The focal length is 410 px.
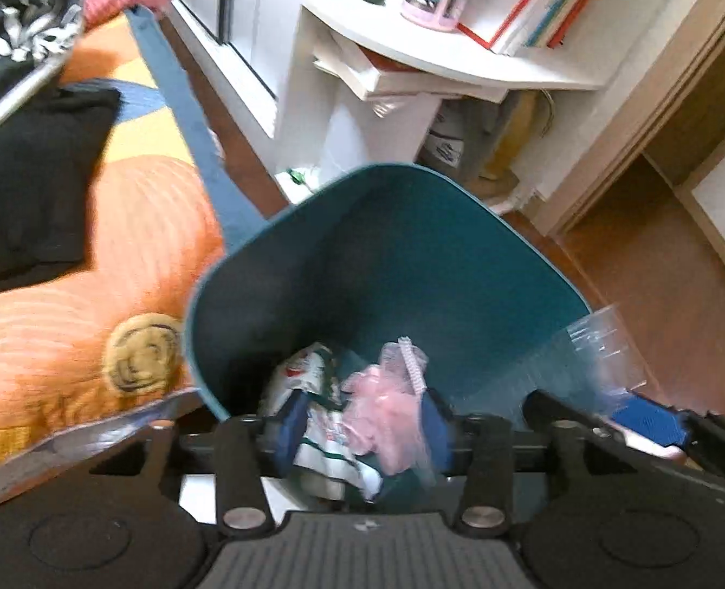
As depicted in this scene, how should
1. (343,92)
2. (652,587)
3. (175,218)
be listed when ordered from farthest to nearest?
(343,92) → (175,218) → (652,587)

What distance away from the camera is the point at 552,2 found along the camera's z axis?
1.473 ft

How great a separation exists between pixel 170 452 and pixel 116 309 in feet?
0.692

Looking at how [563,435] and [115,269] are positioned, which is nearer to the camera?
[563,435]

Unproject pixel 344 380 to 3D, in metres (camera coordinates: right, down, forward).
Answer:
(-0.020, 0.092, 0.429)

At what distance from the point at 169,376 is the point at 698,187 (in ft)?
6.543

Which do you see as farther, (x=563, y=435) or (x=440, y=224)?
(x=440, y=224)

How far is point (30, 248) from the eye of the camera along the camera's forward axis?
0.711 feet

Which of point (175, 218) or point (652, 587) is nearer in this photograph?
point (652, 587)

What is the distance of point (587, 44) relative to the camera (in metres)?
0.604

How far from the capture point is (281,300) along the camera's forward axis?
308 mm

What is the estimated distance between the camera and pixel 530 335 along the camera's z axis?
1.015ft

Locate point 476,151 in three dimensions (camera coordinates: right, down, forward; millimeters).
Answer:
(227, -285, 752)

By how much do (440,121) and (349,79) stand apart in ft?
0.903

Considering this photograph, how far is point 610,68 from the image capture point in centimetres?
59.7

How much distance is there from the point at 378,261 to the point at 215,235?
14.2 cm

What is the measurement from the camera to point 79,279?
237mm

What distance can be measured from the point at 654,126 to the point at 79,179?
0.956 metres

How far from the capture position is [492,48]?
51.3cm

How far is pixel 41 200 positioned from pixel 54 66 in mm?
149

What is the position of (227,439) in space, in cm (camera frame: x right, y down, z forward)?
(-3.2, 3.4, 8.8)

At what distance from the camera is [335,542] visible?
5.3 centimetres

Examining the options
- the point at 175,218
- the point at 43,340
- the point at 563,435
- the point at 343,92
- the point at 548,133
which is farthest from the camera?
the point at 548,133
